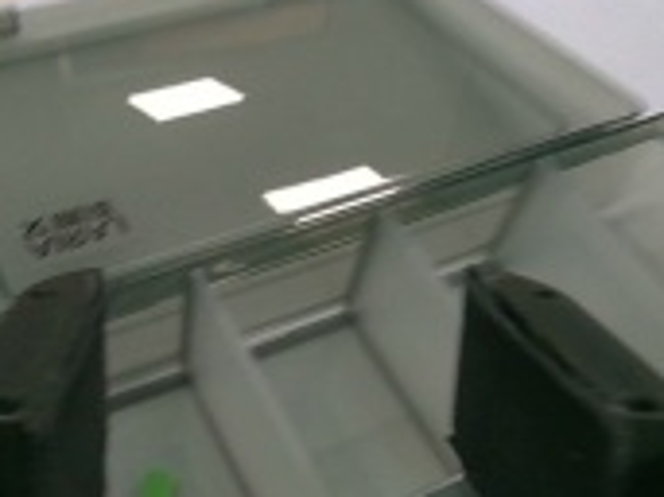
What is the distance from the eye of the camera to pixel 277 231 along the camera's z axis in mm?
197

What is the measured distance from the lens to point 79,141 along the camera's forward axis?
9.66 inches

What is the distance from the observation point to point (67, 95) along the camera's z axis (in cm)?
25.7

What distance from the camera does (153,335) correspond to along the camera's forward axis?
199mm

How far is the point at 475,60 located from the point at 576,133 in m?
0.07

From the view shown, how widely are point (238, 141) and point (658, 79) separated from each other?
162 millimetres

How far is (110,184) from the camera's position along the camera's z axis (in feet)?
0.78

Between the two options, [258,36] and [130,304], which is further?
[258,36]

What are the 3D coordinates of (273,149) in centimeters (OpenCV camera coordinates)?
(-1.9, -3.0, 26.2)

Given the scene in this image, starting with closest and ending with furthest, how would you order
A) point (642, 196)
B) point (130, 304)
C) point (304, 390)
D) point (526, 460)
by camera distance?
point (526, 460) < point (130, 304) < point (304, 390) < point (642, 196)

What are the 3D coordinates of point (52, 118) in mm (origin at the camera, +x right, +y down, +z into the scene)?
(-85, -40, 249)

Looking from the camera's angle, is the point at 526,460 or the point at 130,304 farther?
the point at 130,304

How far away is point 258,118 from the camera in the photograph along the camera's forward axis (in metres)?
0.27

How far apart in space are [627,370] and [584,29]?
28.3 centimetres

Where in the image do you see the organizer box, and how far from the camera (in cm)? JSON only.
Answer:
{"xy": [409, 331], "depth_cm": 20.7}

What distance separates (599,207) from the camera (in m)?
0.27

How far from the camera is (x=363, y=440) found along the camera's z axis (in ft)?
0.68

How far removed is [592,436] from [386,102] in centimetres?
21.7
